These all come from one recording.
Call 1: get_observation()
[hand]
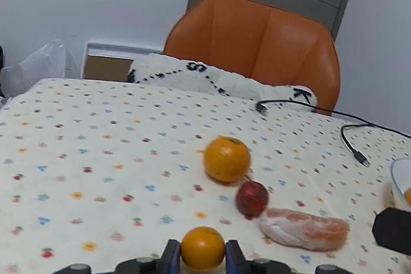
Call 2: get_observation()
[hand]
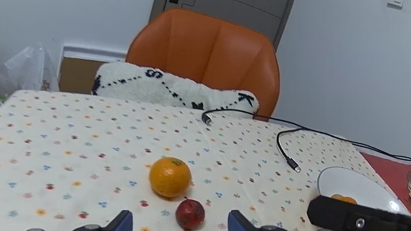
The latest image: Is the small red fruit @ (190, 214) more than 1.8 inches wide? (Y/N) N
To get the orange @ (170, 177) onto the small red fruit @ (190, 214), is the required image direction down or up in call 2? down
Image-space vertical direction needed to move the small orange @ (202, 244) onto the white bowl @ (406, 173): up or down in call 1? up
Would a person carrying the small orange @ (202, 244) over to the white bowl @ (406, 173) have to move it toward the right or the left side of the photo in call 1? right
